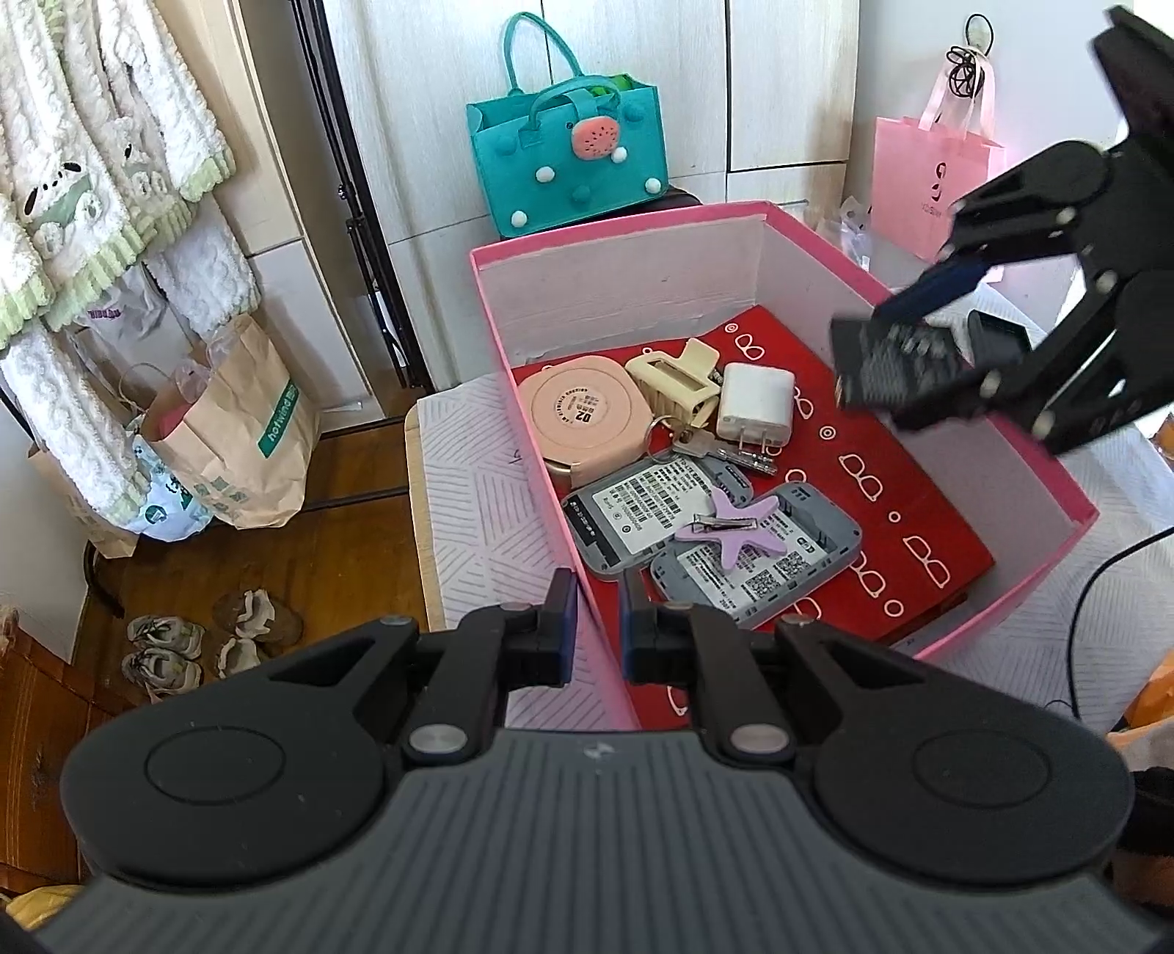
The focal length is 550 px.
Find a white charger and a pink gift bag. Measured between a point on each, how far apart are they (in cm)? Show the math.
White charger: at (756, 404), depth ≈ 30.4 cm
Pink gift bag: at (924, 183), depth ≈ 81.1 cm
Difference across the image ≈ 72.6 cm
Depth difference = 81.1 - 30.4 = 50.7 cm
Distance = sqrt(difference across the image^2 + depth difference^2) = sqrt(72.6^2 + 50.7^2) = 88.6 cm
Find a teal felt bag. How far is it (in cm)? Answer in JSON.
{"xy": [569, 147], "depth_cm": 73.3}
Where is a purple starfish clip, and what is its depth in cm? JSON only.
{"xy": [737, 531], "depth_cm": 25.9}
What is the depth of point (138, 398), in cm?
100.7
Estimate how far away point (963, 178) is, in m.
0.709
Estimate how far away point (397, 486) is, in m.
1.214
